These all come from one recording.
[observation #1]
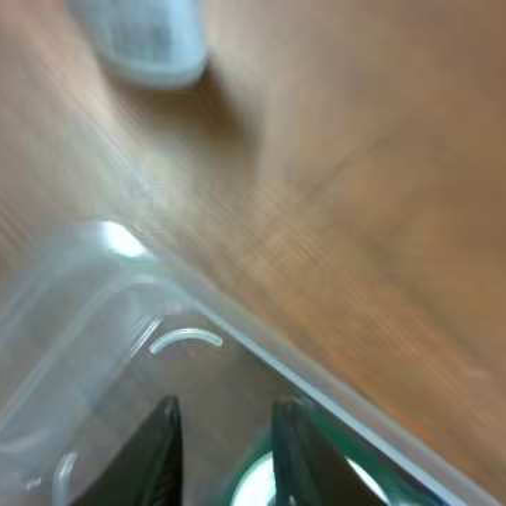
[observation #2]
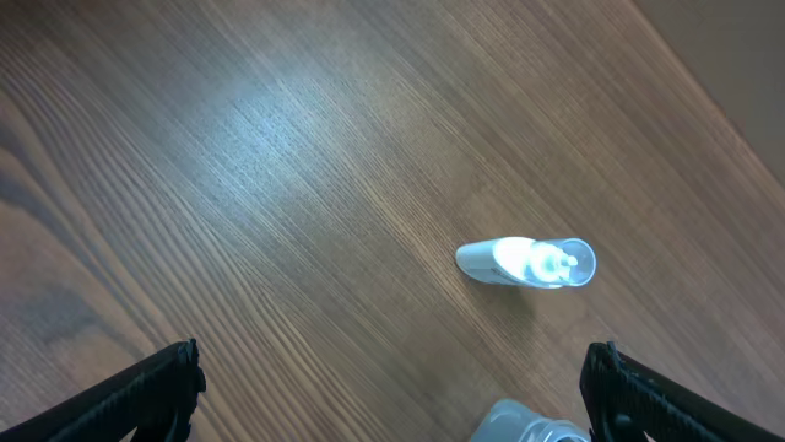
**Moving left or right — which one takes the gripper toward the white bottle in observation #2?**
right

